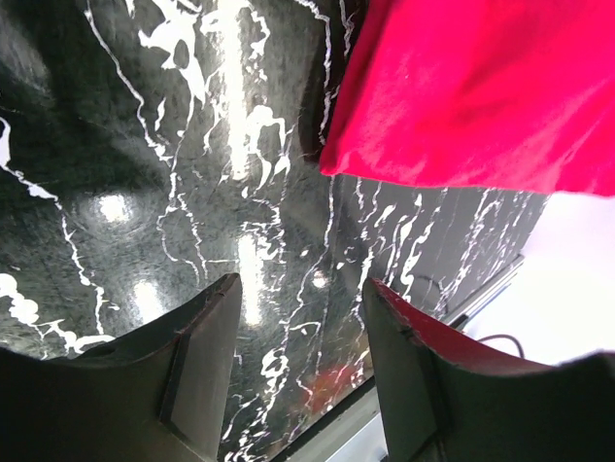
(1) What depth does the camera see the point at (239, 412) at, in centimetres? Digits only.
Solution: 31
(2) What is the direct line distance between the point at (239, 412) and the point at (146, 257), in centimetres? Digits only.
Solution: 20
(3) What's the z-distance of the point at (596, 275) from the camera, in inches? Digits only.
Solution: 26
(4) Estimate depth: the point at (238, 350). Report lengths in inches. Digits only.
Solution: 10
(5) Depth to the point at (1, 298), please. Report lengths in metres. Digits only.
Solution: 0.14
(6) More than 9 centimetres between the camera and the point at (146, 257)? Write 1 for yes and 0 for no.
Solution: 1
